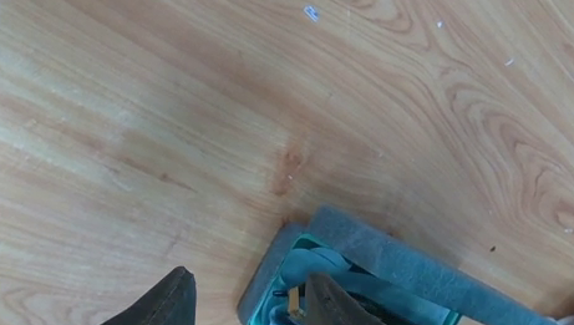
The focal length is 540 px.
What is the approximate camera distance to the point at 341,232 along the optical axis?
0.846 ft

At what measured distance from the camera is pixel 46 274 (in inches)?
9.58

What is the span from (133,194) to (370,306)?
0.503 feet

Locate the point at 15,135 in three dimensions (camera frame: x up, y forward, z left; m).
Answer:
(0.012, 0.221, 0.115)

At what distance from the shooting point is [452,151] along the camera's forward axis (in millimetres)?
346

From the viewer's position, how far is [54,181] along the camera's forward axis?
0.234 meters

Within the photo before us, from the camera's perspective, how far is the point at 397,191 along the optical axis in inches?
13.13

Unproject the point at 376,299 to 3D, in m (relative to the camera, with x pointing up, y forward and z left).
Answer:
(-0.083, 0.322, -0.053)

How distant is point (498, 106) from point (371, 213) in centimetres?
10.8

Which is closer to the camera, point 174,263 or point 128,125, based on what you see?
point 128,125

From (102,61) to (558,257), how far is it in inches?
14.89

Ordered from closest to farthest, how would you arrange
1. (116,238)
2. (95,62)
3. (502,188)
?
(95,62)
(116,238)
(502,188)

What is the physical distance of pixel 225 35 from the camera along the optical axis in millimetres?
254

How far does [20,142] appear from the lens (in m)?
0.223

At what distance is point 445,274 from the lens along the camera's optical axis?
9.81 inches

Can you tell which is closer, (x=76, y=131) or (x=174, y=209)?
(x=76, y=131)

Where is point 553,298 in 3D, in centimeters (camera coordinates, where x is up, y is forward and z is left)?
(-11.3, 45.0, -22.0)

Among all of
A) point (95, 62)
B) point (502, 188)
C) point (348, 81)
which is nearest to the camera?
point (95, 62)

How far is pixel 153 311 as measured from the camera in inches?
4.00

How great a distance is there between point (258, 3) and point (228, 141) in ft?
0.219

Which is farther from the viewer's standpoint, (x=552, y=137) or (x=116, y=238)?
(x=552, y=137)

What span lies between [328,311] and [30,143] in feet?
0.565

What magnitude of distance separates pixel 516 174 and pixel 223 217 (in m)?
0.216
